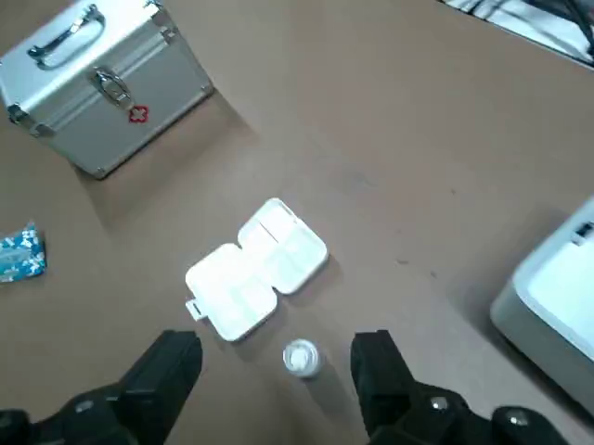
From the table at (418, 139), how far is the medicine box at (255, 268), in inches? 10.3
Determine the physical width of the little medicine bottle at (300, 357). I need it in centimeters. 3.7
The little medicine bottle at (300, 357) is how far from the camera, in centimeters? 33.7
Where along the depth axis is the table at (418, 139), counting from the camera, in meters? 0.460
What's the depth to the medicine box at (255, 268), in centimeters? 42.9
